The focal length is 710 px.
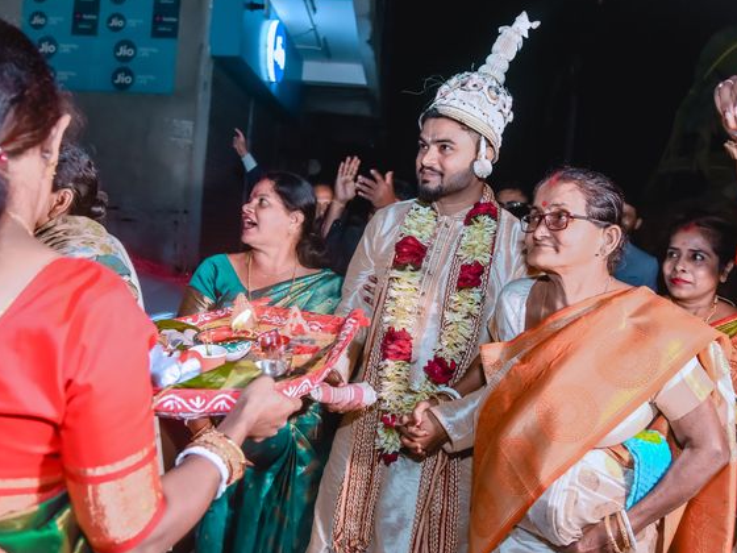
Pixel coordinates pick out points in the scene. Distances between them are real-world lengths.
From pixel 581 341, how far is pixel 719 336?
0.40 meters

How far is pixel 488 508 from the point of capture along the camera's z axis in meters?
2.27

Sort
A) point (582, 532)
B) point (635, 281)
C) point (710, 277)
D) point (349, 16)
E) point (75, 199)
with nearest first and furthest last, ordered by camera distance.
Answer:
1. point (582, 532)
2. point (75, 199)
3. point (710, 277)
4. point (635, 281)
5. point (349, 16)

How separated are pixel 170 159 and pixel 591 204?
6.83 m

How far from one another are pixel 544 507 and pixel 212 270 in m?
2.22

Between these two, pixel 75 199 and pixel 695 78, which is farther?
pixel 695 78

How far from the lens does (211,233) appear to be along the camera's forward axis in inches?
347

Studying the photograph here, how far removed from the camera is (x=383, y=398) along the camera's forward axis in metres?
2.94

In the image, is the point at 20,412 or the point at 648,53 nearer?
the point at 20,412

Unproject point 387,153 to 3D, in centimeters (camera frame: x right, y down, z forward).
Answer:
(39, -252, 1445)

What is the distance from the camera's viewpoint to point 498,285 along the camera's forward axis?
3.04 metres

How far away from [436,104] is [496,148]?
0.34 meters

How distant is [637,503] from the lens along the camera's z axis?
6.90 feet

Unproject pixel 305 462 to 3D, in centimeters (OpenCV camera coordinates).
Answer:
(-30, 90, 344)

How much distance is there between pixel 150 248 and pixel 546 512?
23.2 ft

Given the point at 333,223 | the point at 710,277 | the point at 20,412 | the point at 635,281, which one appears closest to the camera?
the point at 20,412

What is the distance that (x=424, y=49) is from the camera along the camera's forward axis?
443 inches

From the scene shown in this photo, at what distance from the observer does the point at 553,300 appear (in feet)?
8.32

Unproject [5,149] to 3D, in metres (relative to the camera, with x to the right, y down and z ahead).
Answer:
(-0.60, -0.21, 1.16)

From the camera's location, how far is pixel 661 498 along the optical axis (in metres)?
2.10

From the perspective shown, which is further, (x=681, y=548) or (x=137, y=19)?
(x=137, y=19)

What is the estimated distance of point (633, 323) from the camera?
7.28ft

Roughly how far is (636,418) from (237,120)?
26.7 feet
